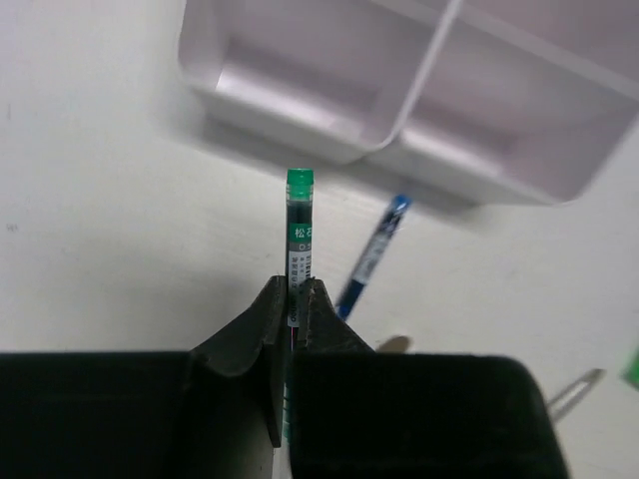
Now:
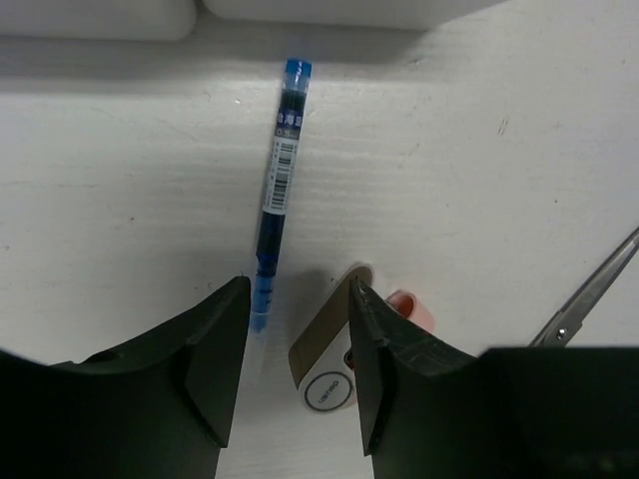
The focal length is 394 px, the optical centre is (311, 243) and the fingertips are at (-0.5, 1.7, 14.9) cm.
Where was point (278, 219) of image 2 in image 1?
[360, 286]
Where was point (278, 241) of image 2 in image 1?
[353, 302]
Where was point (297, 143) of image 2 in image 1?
[388, 243]
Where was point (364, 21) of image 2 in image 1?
[447, 189]
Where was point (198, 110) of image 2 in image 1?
[335, 205]
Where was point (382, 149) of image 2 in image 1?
[435, 264]
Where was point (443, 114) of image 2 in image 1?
[476, 254]
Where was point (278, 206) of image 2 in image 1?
[364, 278]
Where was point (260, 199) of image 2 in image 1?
[352, 271]
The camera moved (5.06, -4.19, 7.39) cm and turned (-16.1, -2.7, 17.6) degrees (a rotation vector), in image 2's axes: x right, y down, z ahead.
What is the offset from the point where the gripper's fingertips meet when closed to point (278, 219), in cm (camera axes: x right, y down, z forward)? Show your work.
Same point in image 1: (360, 286)
Lens distortion: small
With the camera's turn undone = (360, 286) rotated by (16.1, 2.7, -17.6) degrees = (373, 156)
Disparity in x = 373 - 278 = 95 px
Pixels from centre = 373 - 311 = 62 px
Depth = (focal length * move right - pixels from centre * move ahead) / disparity = (394 * 5.06 - 62 * 7.39) / 95 = (1993.64 - 458.18) / 95 = 1535.46 / 95 = 16.2 cm
Right of the camera = (x - centre x) * depth / focal length = (278 - 311) * 16.2 / 394 = -1.4 cm
Down from the camera = (y - centre y) * depth / focal length = (219 - 243) * 16.2 / 394 = -1.0 cm
Offset = (right, down, depth) - fingertips = (-1.4, -1.0, 16.2) - (-0.5, 1.7, 14.9) = (-0.9, -2.7, 1.3) cm
Between the fingers? no
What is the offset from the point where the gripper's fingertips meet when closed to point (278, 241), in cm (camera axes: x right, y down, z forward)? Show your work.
Same point in image 1: (353, 302)
Lens distortion: small
With the camera's turn undone = (353, 302) rotated by (16.1, 2.7, -17.6) degrees = (371, 174)
Disparity in x = 371 - 278 = 93 px
Pixels from centre = 371 - 311 = 60 px
Depth = (focal length * move right - pixels from centre * move ahead) / disparity = (394 * 5.06 - 60 * 7.39) / 93 = (1993.64 - 443.4) / 93 = 1550.24 / 93 = 16.7 cm
Right of the camera = (x - centre x) * depth / focal length = (278 - 311) * 16.7 / 394 = -1.4 cm
Down from the camera = (y - centre y) * depth / focal length = (241 - 243) * 16.7 / 394 = -0.1 cm
Offset = (right, down, depth) - fingertips = (-1.4, -0.1, 16.7) - (-0.5, 1.7, 14.9) = (-0.9, -1.8, 1.8) cm
Between the fingers? no
